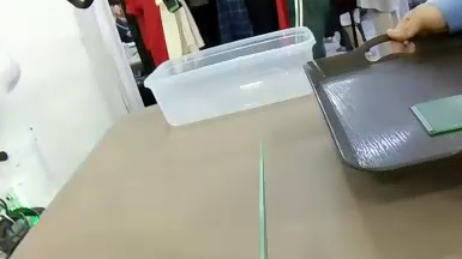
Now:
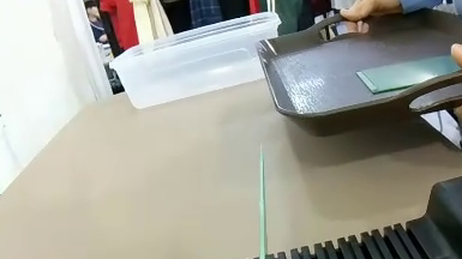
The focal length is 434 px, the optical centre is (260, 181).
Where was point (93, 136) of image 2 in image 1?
[129, 155]
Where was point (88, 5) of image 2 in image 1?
[111, 3]
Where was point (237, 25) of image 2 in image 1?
[270, 40]
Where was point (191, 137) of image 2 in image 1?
[231, 164]
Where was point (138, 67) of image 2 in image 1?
[172, 85]
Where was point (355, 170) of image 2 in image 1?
[396, 214]
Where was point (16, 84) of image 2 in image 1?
[43, 87]
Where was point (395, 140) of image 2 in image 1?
[433, 180]
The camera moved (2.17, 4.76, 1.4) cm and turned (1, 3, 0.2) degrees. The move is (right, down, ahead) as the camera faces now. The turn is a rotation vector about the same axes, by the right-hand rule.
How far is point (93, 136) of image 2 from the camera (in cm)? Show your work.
Same point in image 1: (129, 155)
Lens distortion: too large to triangulate
Depth by eye ≈ 72.2 cm
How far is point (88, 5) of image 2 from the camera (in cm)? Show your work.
Same point in image 1: (111, 3)
Lens distortion: too large to triangulate
Depth by eye ≈ 220.0 cm
